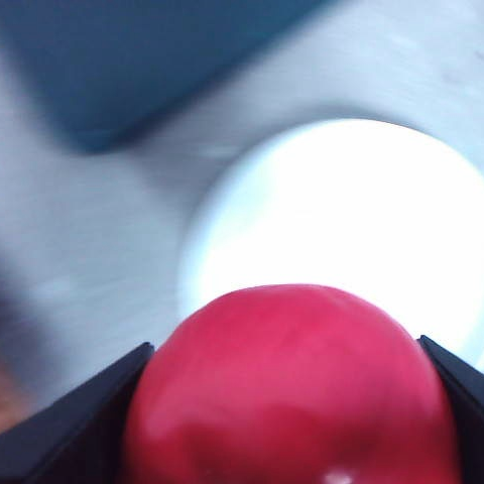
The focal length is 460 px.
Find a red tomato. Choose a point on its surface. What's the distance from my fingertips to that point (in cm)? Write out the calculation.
Where the fingertips would meet: at (290, 352), depth: about 12.3 cm
Red tomato: at (284, 383), depth: about 8.2 cm
Forward = object depth - fingertip depth = 8.2 - 12.3 = -4.1 cm
Right of the fingertips: about -0.1 cm
Down from the fingertips: about -0.4 cm
Straight-line distance = sqrt(forward^2 + right^2 + down^2) = sqrt((-4.1)^2 + (-0.1)^2 + (-0.4)^2) = 4.1 cm
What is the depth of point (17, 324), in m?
0.264
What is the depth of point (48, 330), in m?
0.266
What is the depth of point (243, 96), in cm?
27.0
